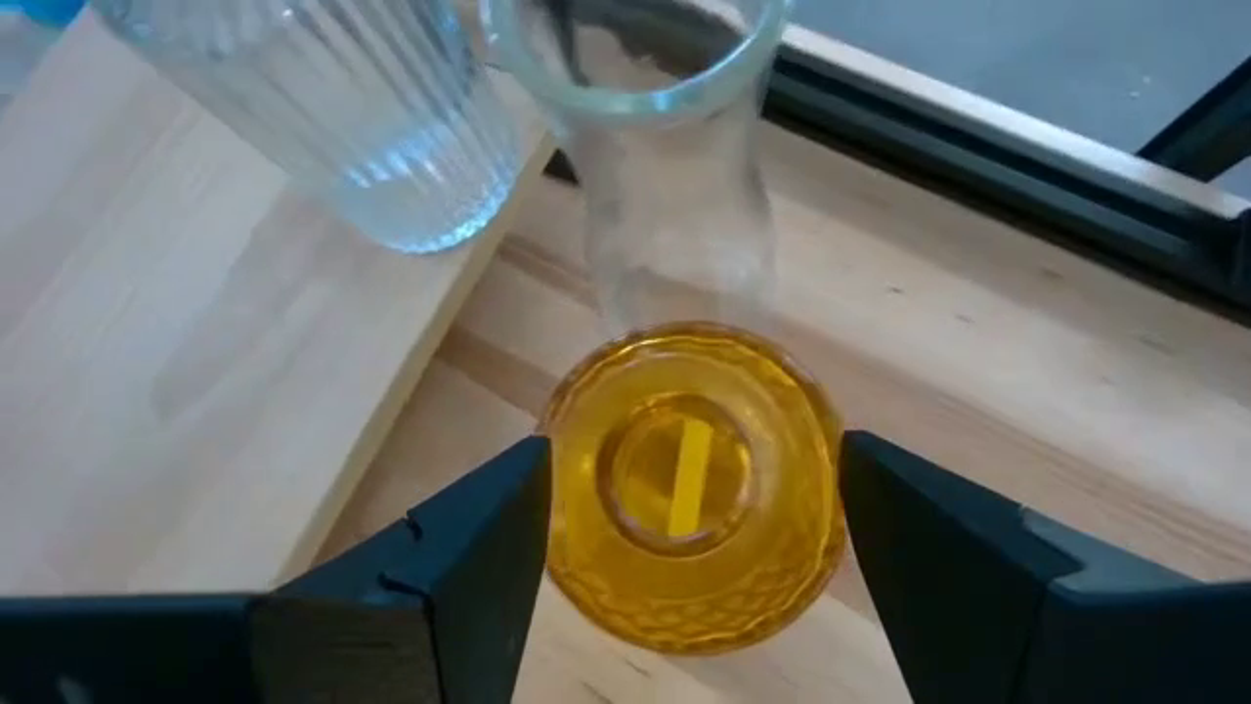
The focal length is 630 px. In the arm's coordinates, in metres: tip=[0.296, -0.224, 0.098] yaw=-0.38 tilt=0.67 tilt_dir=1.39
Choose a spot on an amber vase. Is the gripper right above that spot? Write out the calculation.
Amber vase: pixel (696, 585)
Where the gripper would land: (699, 460)
Error right in the image: about 0.000 m
Error up in the image: about -0.021 m
Image right, in the arm's axes = (cos(yaw), sin(yaw)) = (cos(-0.38), sin(-0.38)) = (0.929, -0.371)
Image up, in the arm's axes = (-sin(yaw), cos(yaw)) = (0.371, 0.929)
Move = error right * image right + error up * image up = 0.000 * (0.929, -0.371) + (-0.021) * (0.371, 0.929) = (-0.008, -0.020) m
Target = tip + move = (0.296, -0.224) + (-0.008, -0.020) = (0.288, -0.244) m
Distance to move = sqrt((-0.008)^2 + (-0.020)^2) = 0.022 m
Lined up (within 0.02 m)? 0.022 >= 0.02, so no
